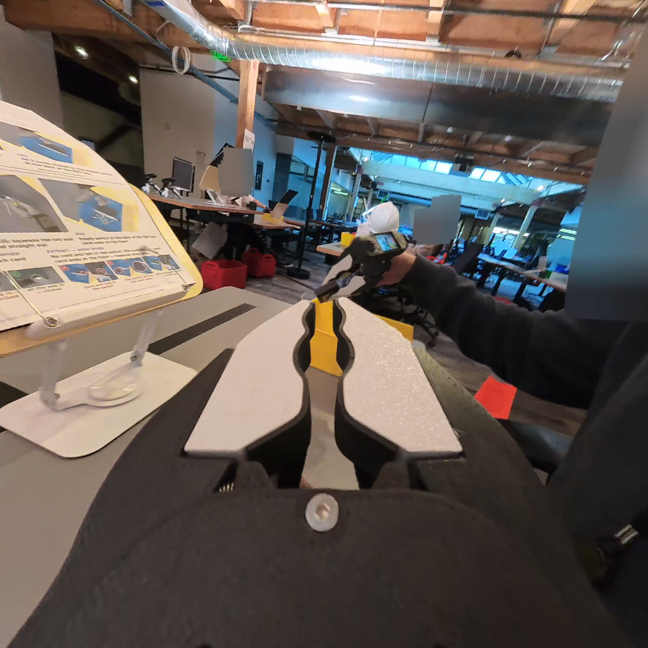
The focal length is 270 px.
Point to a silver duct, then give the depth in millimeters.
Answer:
[350,59], 3208 millimeters

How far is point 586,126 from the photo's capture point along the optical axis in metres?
3.269

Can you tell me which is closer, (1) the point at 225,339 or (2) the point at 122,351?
(2) the point at 122,351

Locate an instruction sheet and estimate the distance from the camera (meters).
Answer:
(80, 224), 0.378 meters

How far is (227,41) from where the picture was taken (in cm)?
349.4

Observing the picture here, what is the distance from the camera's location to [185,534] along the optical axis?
0.152ft

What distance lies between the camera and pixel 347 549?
45mm

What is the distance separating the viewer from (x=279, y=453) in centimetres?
6.9

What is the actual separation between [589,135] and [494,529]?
5124mm

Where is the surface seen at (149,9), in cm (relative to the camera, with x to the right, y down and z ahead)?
(-256.7, -461.7, 398.8)

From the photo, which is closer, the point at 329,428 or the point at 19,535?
the point at 19,535

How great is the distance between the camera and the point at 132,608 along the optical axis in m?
0.039

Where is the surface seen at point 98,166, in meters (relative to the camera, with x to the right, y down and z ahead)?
(-0.378, -0.264, 0.455)

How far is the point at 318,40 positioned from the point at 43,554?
490.7cm

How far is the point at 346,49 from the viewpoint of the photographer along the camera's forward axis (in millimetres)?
3161

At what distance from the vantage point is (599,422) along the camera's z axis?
0.951 ft

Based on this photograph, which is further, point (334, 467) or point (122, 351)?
point (122, 351)

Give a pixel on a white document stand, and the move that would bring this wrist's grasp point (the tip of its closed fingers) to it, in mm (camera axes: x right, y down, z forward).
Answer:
(87, 389), offset (-377, 115, 292)

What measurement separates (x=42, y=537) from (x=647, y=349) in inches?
25.37

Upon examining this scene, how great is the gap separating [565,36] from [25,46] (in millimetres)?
8286

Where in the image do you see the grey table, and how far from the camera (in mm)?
(224, 298), 933 mm
